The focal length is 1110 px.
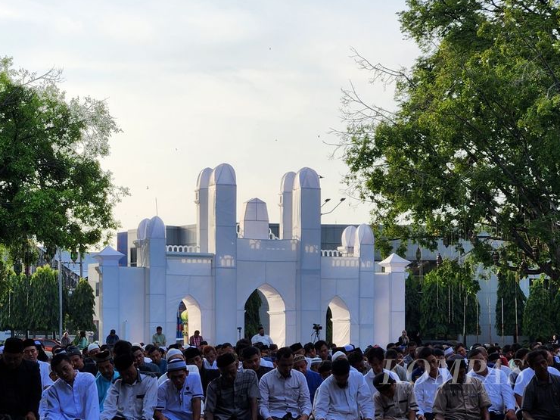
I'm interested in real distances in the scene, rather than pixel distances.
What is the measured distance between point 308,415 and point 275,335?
26480 millimetres

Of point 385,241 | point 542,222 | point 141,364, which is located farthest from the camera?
point 385,241

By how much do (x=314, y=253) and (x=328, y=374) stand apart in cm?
2493

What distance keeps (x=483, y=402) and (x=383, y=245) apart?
20686 millimetres

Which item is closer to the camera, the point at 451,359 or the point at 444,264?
the point at 451,359

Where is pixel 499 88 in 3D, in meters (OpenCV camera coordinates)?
(5.75, -3.18, 29.13)

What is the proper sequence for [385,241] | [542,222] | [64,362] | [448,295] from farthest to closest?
[448,295], [385,241], [542,222], [64,362]

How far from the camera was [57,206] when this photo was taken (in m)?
30.0

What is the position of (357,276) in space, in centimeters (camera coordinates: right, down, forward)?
(286, 246, 4108)

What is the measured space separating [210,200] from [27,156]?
403 inches

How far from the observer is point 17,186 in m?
29.8

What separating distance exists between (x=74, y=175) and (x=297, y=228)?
34.5 feet

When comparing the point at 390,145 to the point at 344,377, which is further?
the point at 390,145

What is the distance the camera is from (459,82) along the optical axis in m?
30.1

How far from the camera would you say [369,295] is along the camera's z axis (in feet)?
136

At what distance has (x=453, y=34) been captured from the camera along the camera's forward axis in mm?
33551

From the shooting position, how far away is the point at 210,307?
38.4 metres

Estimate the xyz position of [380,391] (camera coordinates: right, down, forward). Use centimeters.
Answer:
(124, 225, 1386)

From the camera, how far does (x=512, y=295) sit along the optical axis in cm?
6648

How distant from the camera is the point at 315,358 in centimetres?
1870

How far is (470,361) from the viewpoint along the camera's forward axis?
14.7 meters

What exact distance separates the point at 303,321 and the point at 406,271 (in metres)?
8.30
